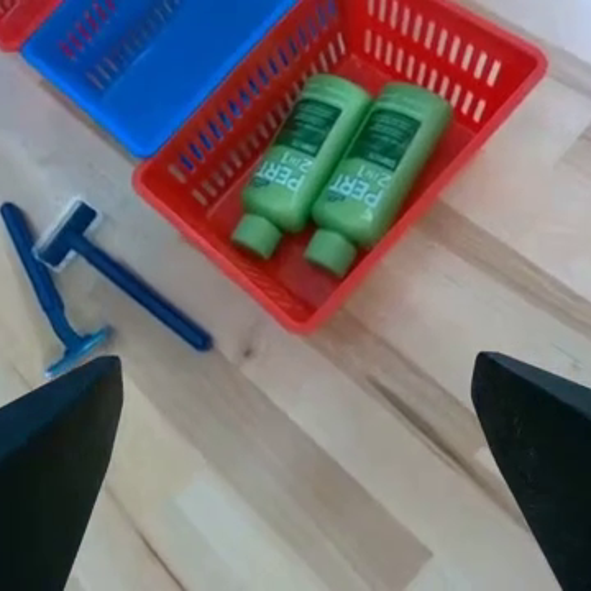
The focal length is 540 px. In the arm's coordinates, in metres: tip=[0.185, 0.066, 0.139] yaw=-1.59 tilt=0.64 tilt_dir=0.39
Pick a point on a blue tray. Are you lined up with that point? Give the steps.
Blue tray: pixel (137, 56)
Where the gripper would land if lowered vertically: (378, 402)
Gap right in the picture ≈ -0.135 m
Gap up in the picture ≈ 0.207 m
Picture right, in the arm's axes = (cos(yaw), sin(yaw)) = (cos(-1.59), sin(-1.59)) = (-0.019, -1.000)
Picture up, in the arm's axes = (-sin(yaw), cos(yaw)) = (1.000, -0.019)
Move = gap right × picture right + gap up × picture up = -0.135 × (-0.019, -1.000) + 0.207 × (1.000, -0.019) = (0.210, 0.131) m
New position = tip + move = (0.185, 0.066) + (0.210, 0.131) = (0.395, 0.197) m
Length of the move = √(0.210² + 0.131²) = 0.248 m
Lined up (within 0.02 m)? 0.248 ≥ 0.02, so no
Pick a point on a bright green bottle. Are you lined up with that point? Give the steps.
Bright green bottle: pixel (411, 115)
Where the gripper would land if lowered vertically: (378, 402)
Gap right in the picture ≈ 0.023 m
Gap up in the picture ≈ 0.129 m
Picture right, in the arm's axes = (cos(yaw), sin(yaw)) = (cos(-1.59), sin(-1.59)) = (-0.019, -1.000)
Picture up, in the arm's axes = (-sin(yaw), cos(yaw)) = (1.000, -0.019)
Move = gap right × picture right + gap up × picture up = 0.023 × (-0.019, -1.000) + 0.129 × (1.000, -0.019) = (0.129, -0.025) m
New position = tip + move = (0.185, 0.066) + (0.129, -0.025) = (0.314, 0.041) m
Length of the move = √(0.129² + (-0.025)²) = 0.131 m
Lined up (within 0.02 m)? 0.131 ≥ 0.02, so no
